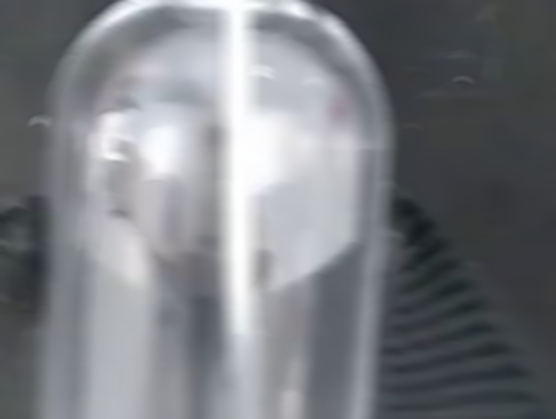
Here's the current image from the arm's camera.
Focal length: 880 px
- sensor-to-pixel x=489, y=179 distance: 16.0 cm
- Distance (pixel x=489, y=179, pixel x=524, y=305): 2.5 cm
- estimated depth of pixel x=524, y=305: 16.8 cm
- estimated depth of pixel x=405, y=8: 14.9 cm
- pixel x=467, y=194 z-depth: 16.0 cm
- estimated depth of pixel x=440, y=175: 15.8 cm
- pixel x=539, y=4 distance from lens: 15.1 cm
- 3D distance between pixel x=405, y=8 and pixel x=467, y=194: 3.5 cm
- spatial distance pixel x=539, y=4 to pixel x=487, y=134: 2.3 cm
